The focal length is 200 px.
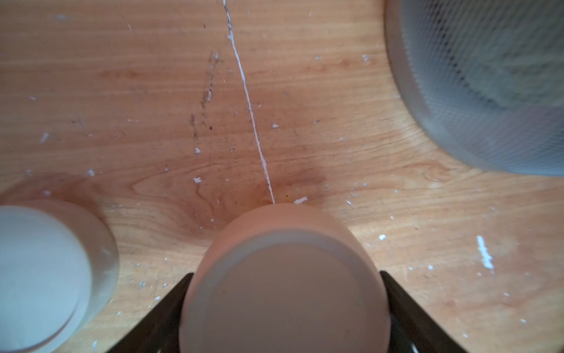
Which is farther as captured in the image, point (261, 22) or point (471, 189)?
point (471, 189)

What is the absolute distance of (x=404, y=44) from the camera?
0.14 metres

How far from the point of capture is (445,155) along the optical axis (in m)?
0.16

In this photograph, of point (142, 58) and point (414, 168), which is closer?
point (142, 58)

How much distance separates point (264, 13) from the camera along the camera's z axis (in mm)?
139

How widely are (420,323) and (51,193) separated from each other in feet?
0.66

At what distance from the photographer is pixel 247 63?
138mm

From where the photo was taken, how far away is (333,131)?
0.14m

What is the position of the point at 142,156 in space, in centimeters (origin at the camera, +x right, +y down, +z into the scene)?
(-9.4, -0.9, 12.9)

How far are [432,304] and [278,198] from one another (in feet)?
0.48

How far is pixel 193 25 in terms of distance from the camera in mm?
134

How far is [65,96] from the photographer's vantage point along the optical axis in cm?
12.4

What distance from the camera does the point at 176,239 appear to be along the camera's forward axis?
0.432 ft

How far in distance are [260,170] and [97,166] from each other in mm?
104

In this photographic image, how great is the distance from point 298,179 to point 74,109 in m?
0.15

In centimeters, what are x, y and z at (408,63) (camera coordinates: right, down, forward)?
(8.5, -6.9, 13.6)

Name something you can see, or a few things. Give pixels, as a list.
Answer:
- cream lid (283, 290)

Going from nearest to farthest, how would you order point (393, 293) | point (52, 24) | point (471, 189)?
point (393, 293) → point (52, 24) → point (471, 189)
